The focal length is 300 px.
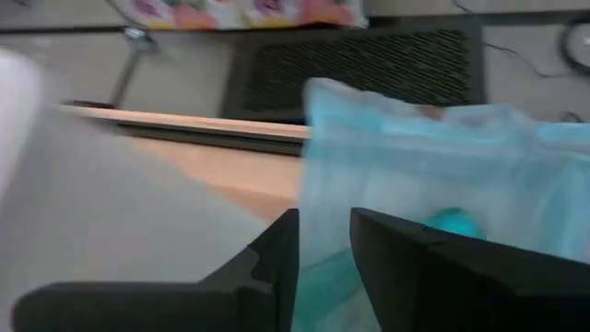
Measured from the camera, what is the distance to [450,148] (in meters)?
0.311

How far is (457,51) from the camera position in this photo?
0.624 metres

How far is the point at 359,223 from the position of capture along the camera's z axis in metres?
0.096

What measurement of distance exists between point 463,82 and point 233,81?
0.527m

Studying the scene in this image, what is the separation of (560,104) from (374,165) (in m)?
1.159

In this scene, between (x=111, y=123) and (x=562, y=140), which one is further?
(x=111, y=123)

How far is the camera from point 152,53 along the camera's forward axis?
1743 millimetres

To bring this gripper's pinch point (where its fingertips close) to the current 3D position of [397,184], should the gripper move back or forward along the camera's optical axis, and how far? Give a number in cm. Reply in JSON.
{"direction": "forward", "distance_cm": 22.2}

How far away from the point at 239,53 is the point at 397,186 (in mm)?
620

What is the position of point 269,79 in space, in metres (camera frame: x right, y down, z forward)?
(-0.065, -0.218, 0.735)

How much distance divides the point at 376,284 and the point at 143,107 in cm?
181.8

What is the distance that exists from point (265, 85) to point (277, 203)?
44.4 cm

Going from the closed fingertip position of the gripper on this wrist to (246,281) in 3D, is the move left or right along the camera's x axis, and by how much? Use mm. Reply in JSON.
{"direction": "left", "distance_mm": 20}

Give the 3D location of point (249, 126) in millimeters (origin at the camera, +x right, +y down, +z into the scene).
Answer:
(-63, -56, 403)

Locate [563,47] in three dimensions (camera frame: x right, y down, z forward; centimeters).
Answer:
(102.1, -46.0, 112.7)

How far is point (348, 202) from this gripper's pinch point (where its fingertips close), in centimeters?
23.5

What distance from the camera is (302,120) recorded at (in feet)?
2.216

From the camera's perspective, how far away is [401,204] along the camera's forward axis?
327 millimetres

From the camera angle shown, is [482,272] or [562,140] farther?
[562,140]

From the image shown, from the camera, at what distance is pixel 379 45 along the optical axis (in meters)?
0.681

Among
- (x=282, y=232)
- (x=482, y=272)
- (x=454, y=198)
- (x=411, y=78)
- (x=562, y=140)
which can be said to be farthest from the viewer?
(x=411, y=78)

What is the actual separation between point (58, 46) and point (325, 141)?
8.235 feet

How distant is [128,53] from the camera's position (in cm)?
180.3

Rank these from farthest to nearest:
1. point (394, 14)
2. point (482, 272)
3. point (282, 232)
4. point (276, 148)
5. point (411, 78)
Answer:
point (394, 14) → point (411, 78) → point (276, 148) → point (282, 232) → point (482, 272)

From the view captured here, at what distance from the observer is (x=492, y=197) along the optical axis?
0.307 meters

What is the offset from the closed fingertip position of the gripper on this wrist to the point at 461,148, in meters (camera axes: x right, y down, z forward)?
(0.161, -0.039, 0.197)

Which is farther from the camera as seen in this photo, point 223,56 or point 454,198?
point 223,56
